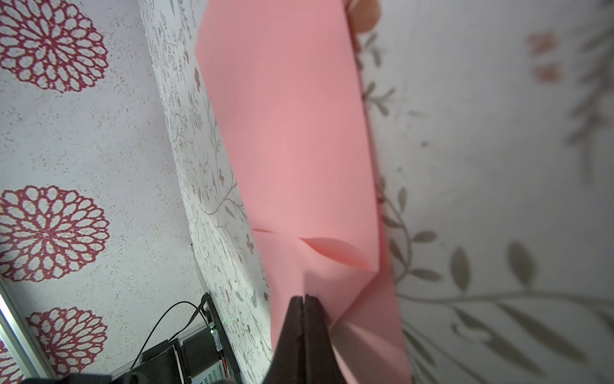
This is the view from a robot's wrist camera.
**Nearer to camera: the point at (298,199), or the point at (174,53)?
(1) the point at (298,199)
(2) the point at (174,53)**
1

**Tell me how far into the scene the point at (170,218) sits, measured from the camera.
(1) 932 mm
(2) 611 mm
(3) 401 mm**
2

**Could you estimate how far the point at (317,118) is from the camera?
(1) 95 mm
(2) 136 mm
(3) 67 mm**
3

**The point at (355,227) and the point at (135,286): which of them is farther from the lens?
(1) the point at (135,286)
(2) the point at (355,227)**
1

